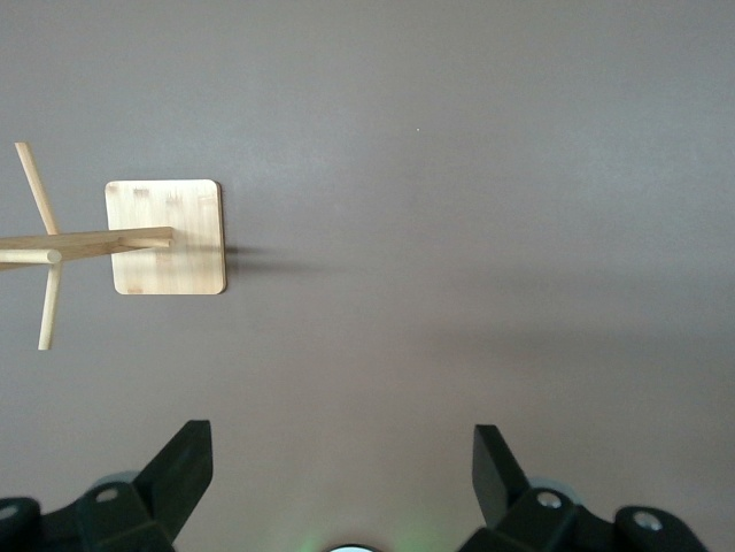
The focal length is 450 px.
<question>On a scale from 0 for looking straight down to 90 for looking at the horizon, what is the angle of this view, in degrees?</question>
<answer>9</answer>
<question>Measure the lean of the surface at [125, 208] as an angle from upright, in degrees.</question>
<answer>89</answer>
